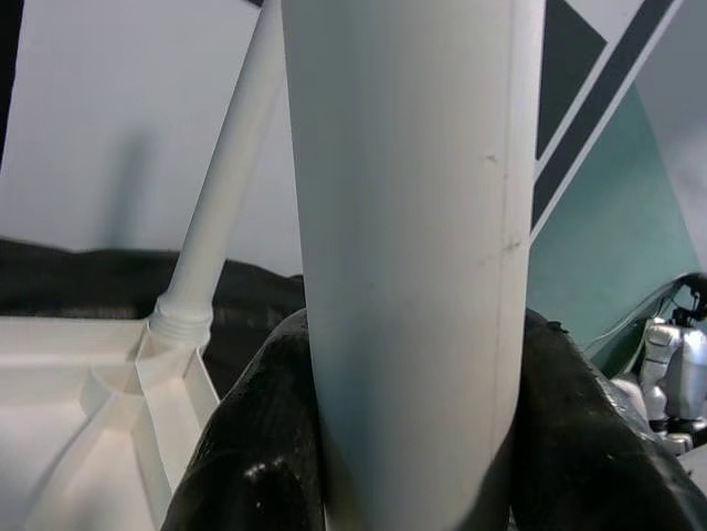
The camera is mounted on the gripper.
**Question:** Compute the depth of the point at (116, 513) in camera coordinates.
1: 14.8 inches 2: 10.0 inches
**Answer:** 2

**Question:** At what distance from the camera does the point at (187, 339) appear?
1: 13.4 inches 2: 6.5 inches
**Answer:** 1

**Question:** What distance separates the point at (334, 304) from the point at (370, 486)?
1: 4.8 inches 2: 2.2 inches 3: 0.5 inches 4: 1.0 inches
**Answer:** 4

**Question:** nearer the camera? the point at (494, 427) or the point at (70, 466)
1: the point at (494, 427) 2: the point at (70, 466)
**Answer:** 1

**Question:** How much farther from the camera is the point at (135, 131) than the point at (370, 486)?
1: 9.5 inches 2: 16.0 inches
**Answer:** 2

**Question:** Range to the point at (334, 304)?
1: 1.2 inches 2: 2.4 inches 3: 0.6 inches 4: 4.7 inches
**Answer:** 2

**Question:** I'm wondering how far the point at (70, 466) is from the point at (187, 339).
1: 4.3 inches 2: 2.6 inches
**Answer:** 1

